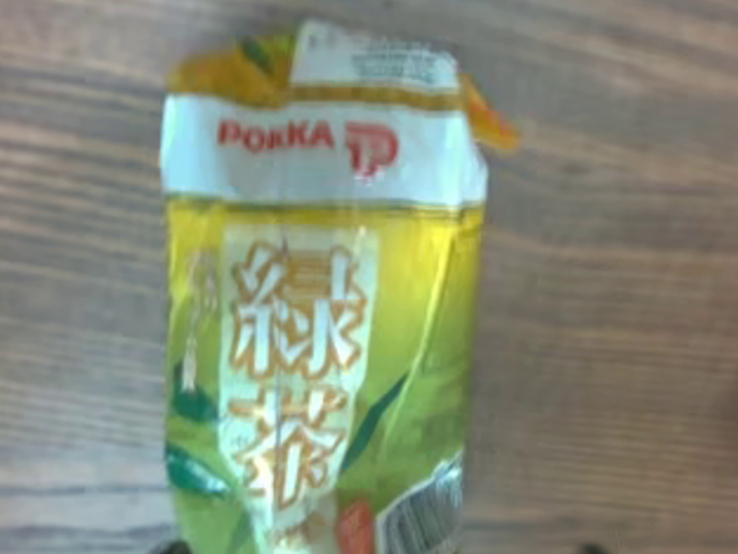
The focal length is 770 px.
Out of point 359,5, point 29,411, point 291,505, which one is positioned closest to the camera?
point 291,505

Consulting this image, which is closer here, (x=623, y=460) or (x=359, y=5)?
(x=359, y=5)

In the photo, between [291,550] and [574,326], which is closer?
[291,550]

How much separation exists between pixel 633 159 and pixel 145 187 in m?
0.111

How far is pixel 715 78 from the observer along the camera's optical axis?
0.172 meters

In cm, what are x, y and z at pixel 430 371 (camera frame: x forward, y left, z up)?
(13.3, -1.1, -1.7)

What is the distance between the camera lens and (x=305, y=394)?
12.7 cm

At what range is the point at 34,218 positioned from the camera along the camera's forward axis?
17.3cm

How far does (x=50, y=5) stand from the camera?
0.529 feet

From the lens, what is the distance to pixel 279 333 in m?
0.125

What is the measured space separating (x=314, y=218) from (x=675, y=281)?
0.338 feet

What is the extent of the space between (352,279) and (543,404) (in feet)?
0.285

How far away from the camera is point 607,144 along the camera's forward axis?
17.5 cm

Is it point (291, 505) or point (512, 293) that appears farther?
point (512, 293)

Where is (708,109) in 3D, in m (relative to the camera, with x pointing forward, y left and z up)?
(0.173, -0.077, 0.038)

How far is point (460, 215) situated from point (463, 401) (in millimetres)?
37

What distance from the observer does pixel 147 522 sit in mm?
195

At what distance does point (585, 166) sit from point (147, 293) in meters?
0.105

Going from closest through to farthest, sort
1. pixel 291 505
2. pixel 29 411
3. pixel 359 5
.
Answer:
1. pixel 291 505
2. pixel 359 5
3. pixel 29 411

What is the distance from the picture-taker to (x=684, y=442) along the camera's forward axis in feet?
0.642

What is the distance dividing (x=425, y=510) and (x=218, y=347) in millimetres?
49

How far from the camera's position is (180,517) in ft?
0.447

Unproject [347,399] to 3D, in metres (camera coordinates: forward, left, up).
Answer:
(0.128, 0.004, -0.021)
